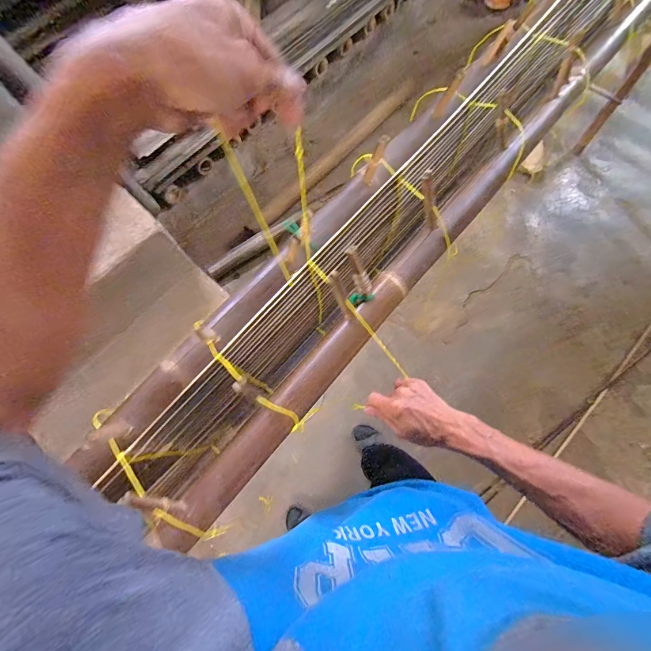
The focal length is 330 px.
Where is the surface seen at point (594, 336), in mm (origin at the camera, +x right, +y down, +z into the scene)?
(1143, 45, 1412)

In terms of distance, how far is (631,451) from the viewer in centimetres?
121.6

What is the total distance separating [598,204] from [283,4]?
150.3cm

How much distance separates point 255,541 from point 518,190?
69.29 inches

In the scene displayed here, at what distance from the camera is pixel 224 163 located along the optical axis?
130.4cm

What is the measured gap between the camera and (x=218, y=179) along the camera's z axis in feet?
4.34

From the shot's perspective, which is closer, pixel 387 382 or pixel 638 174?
pixel 387 382

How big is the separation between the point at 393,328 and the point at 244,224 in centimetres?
84.7

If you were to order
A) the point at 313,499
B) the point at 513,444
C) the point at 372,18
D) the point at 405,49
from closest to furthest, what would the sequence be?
the point at 513,444 → the point at 313,499 → the point at 372,18 → the point at 405,49

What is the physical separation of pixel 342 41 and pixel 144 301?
4.279 feet

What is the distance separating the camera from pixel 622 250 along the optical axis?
1.45 meters

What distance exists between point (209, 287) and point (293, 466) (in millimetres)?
726

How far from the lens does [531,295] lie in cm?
143.9

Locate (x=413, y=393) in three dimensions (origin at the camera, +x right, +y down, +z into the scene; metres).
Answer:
(0.108, 0.083, 0.405)

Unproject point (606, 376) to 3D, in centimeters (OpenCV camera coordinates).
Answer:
(119.0, 21.6, 140.8)

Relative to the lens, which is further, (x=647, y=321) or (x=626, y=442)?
(x=647, y=321)

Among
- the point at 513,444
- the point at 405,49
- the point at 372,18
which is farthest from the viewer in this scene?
the point at 405,49

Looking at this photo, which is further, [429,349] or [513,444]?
[429,349]

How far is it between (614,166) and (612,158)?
3.8 cm

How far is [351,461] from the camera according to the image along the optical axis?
1.29m

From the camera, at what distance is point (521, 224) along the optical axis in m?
1.47

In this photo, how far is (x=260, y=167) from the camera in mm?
1398

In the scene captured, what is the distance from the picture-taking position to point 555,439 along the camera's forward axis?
4.541 ft
